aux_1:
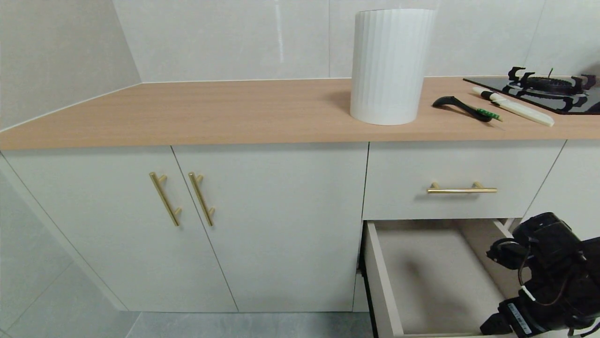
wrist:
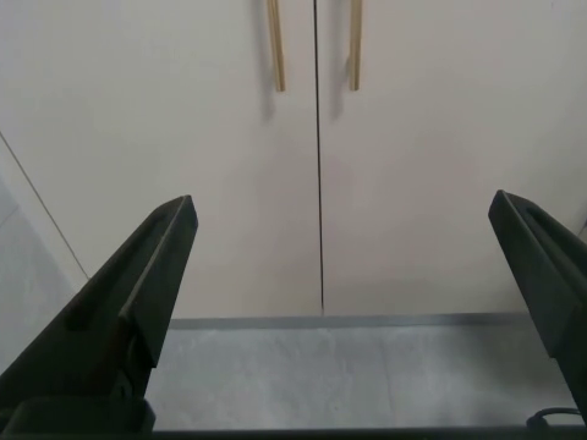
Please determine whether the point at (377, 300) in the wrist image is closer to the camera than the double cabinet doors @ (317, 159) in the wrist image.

no

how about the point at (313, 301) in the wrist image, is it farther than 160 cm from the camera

no

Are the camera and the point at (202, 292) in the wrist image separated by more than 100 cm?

no

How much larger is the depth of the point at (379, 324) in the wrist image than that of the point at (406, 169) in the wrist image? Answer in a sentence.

My estimate is 30.5 cm.

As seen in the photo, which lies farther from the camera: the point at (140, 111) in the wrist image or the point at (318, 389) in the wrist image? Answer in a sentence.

The point at (318, 389) in the wrist image is the farther one.

